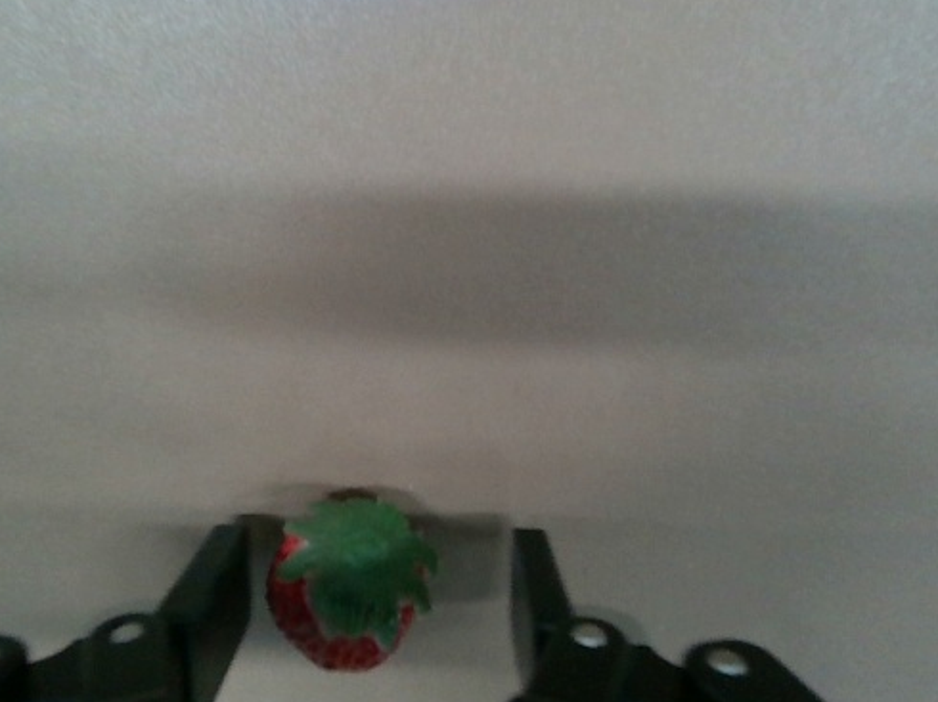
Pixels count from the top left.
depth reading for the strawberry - 13.5 centimeters
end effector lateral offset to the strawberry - Left 0.5 centimeters
